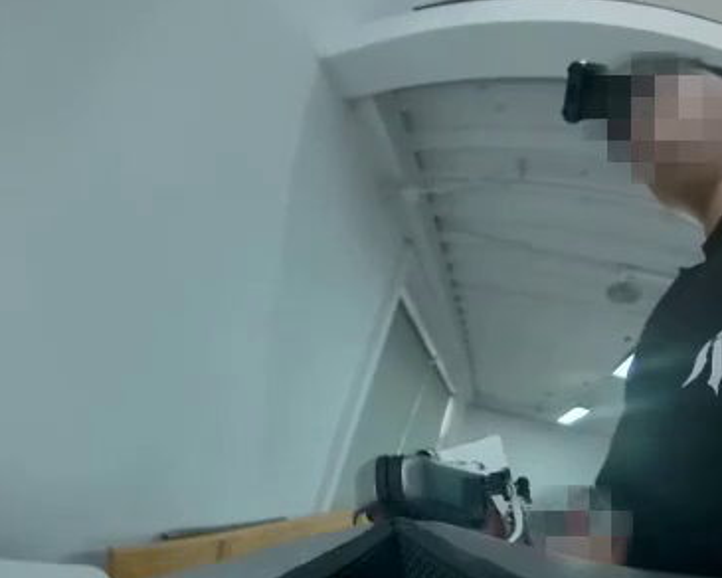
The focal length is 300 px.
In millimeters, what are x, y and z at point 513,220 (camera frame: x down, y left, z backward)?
(-457, -923, -1770)

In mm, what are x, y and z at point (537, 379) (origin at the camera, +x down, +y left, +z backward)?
(977, -2102, -3094)

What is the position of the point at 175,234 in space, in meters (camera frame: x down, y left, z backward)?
(-0.161, 0.478, -0.737)

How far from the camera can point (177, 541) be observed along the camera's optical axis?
574 mm

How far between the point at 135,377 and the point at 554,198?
78.57 inches

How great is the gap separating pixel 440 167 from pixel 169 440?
5.900 feet

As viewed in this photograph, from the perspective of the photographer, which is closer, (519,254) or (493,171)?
(493,171)

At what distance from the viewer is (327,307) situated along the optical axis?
1.33 metres

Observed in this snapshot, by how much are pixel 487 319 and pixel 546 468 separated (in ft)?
9.11

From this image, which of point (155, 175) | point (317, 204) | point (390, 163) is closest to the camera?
point (155, 175)

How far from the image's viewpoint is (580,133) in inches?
47.48

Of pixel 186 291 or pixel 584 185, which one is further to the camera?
pixel 584 185

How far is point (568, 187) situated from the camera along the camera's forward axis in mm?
1435

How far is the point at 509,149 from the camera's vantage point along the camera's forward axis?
1450 mm

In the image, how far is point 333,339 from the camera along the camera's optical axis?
138.6 cm

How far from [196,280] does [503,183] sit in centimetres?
158.3

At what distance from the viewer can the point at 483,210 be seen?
5.960 ft

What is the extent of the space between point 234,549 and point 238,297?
2.819ft

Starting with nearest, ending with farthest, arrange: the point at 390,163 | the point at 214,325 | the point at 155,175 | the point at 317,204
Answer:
the point at 155,175
the point at 214,325
the point at 317,204
the point at 390,163

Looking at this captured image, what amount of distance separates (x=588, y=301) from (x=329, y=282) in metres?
1.93

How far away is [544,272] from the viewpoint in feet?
6.38

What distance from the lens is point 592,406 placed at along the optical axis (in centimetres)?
306.8

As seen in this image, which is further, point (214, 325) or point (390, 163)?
point (390, 163)
